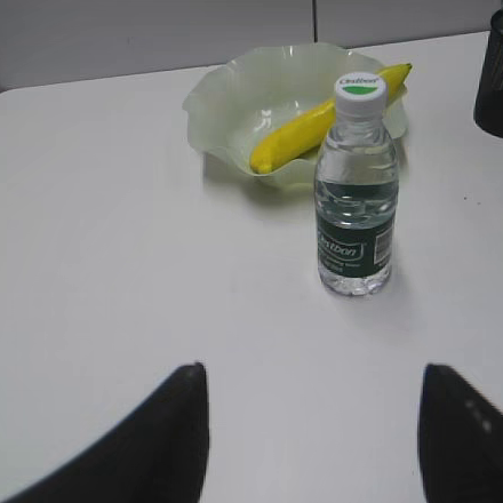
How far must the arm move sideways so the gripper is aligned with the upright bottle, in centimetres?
Roughly 3.2 centimeters to the right.
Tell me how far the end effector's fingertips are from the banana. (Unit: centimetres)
44.5 centimeters from the fingertips.
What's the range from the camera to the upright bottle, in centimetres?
Depth: 35.9 centimeters.
